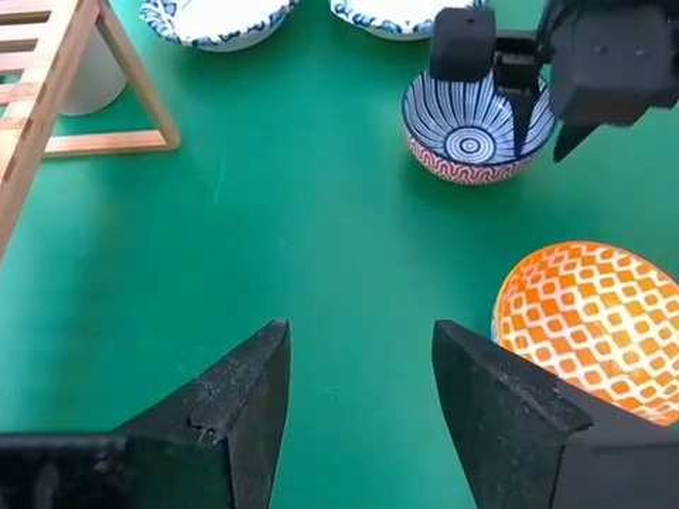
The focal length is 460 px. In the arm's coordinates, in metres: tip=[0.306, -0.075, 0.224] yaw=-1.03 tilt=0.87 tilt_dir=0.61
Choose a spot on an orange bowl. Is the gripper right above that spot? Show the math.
Orange bowl: pixel (594, 316)
Going straight down, the gripper lands at: (367, 456)
Gap right in the image ≈ 0.148 m
Gap up in the image ≈ 0.073 m
Image right, in the arm's axes = (cos(yaw), sin(yaw)) = (cos(-1.03), sin(-1.03)) = (0.515, -0.857)
Image up, in the arm's axes = (-sin(yaw), cos(yaw)) = (0.857, 0.515)
Move = gap right × image right + gap up × image up = 0.148 × (0.515, -0.857) + 0.073 × (0.857, 0.515) = (0.139, -0.089) m
Goal = tip + move = (0.306, -0.075) + (0.139, -0.089) = (0.445, -0.164) m
Length of the move = √(0.139² + (-0.089)²) = 0.165 m
Lined up (within 0.02 m)? 0.165 ≥ 0.02, so no
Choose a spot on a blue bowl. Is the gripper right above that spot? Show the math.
Blue bowl: pixel (456, 113)
Going straight down, the gripper lands at: (367, 456)
Gap right in the image ≈ 0.092 m
Gap up in the image ≈ 0.272 m
Image right, in the arm's axes = (cos(yaw), sin(yaw)) = (cos(-1.03), sin(-1.03)) = (0.515, -0.857)
Image up, in the arm's axes = (-sin(yaw), cos(yaw)) = (0.857, 0.515)
Move = gap right × image right + gap up × image up = 0.092 × (0.515, -0.857) + 0.272 × (0.857, 0.515) = (0.280, 0.061) m
Goal = tip + move = (0.306, -0.075) + (0.280, 0.061) = (0.586, -0.014) m
Length of the move = √(0.280² + 0.061²) = 0.287 m
Lined up (within 0.02 m)? 0.287 ≥ 0.02, so no
